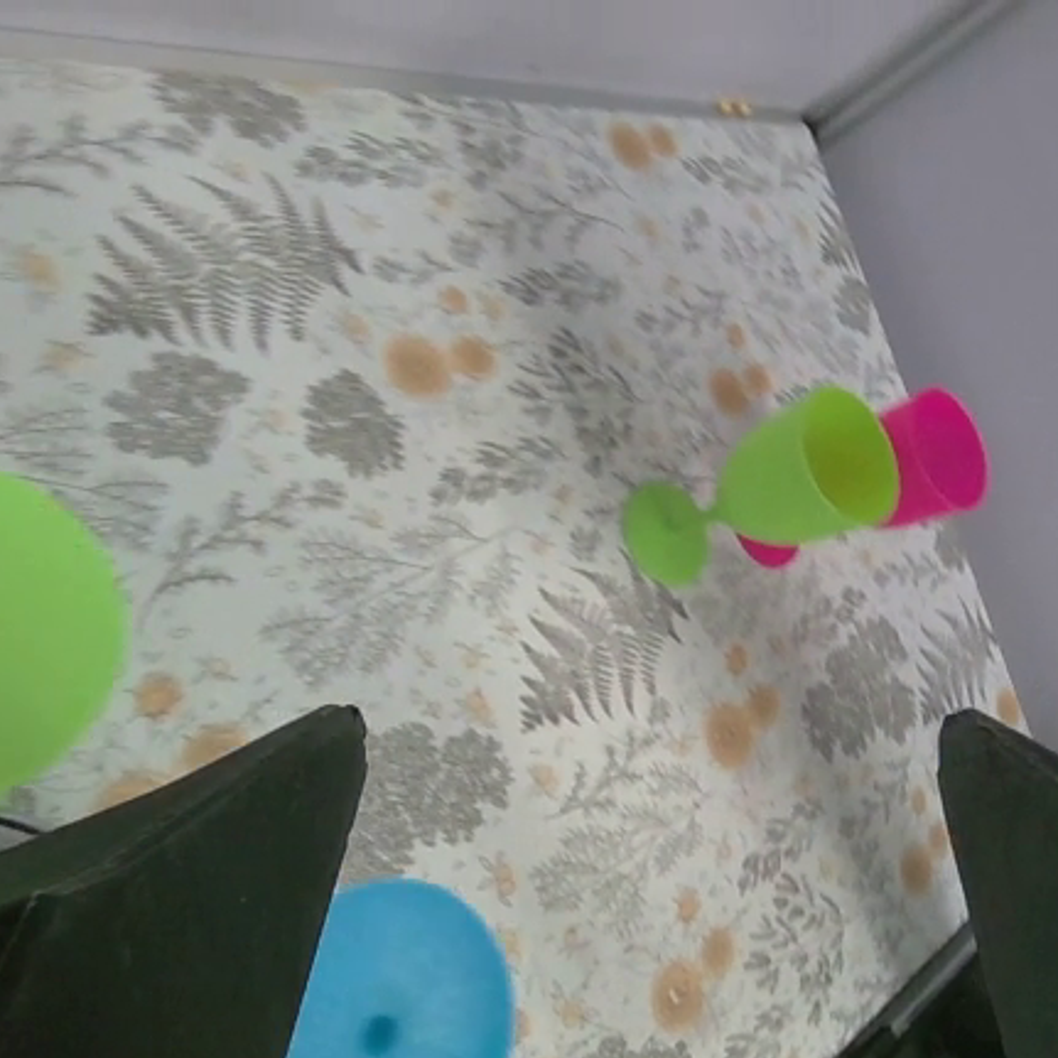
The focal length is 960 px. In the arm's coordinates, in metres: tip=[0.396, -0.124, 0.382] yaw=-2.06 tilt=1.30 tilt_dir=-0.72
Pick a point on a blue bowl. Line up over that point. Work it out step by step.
Blue bowl: pixel (398, 1056)
Spot straight below the gripper: (115, 857)
Gap right in the image: about 0.027 m
Gap up in the image: about -0.061 m
Image right, in the arm's axes = (cos(yaw), sin(yaw)) = (cos(-2.06), sin(-2.06)) = (-0.470, -0.883)
Image up, in the arm's axes = (-sin(yaw), cos(yaw)) = (0.883, -0.470)
Move = gap right * image right + gap up * image up = 0.027 * (-0.470, -0.883) + (-0.061) * (0.883, -0.470) = (-0.067, 0.005) m
Target = tip + move = (0.396, -0.124) + (-0.067, 0.005) = (0.329, -0.119) m
Distance to move = sqrt((-0.067)^2 + 0.005^2) = 0.067 m
Lined up already (within 0.02 m)? 0.067 >= 0.02, so no
